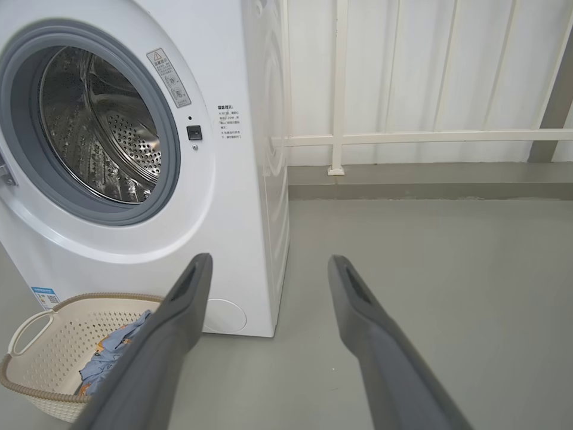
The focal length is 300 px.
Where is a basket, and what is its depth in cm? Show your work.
Position in the image: (39, 368)
Edges: (28, 399), (105, 293)
Apparent size = √((105 − 28)² + (399 − 293)²) = 131 px
Real size ≈ 22.0 cm
Distance from the camera = focal length × real size / apparent size = 300 × 22.0 / 131 = 50.4 cm
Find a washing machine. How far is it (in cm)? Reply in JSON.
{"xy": [82, 115], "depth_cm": 67.9}
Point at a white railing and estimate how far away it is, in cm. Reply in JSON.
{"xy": [363, 139], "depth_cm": 115.0}
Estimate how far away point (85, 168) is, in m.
0.647
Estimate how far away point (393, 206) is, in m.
1.112
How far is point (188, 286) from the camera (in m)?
0.087
